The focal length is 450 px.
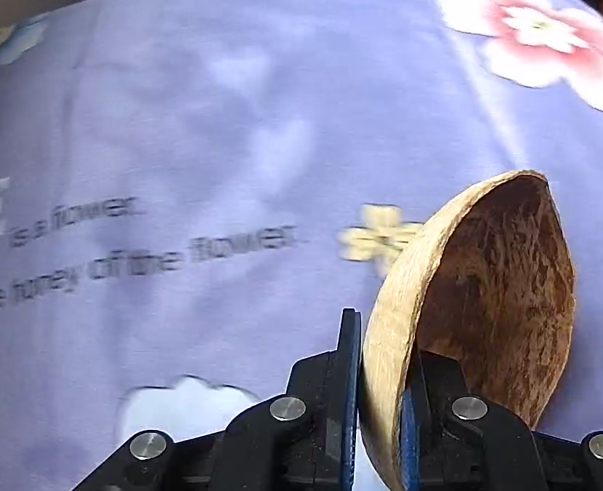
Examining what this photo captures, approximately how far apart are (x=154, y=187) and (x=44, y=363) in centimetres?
10.2

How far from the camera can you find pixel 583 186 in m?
0.207

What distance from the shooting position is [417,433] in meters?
0.071

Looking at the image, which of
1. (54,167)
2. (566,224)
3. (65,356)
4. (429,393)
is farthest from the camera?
(54,167)

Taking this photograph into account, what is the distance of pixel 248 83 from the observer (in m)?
0.246

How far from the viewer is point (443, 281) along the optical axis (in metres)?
0.137

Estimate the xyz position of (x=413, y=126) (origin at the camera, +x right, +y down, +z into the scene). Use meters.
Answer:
(0.060, -0.064, 0.230)

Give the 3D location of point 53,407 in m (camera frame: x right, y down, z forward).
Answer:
(-0.113, 0.073, 0.168)

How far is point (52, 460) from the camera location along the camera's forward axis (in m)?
0.157

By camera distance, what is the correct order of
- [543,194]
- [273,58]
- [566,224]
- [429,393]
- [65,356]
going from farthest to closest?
[273,58] → [566,224] → [65,356] → [543,194] → [429,393]

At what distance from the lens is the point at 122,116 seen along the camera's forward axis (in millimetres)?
238

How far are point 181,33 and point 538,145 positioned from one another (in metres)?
0.239

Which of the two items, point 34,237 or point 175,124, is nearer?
point 34,237

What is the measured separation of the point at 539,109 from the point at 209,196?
19.4 cm

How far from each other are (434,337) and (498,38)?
227 millimetres

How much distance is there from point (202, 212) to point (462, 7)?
236 millimetres

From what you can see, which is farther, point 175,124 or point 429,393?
point 175,124

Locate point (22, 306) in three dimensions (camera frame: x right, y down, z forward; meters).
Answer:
(-0.139, 0.032, 0.189)

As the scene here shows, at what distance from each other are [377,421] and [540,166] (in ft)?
0.610

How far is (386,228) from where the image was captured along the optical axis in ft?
0.672

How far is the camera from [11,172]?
0.224 m

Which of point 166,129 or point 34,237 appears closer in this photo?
point 34,237

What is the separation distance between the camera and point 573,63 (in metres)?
0.247
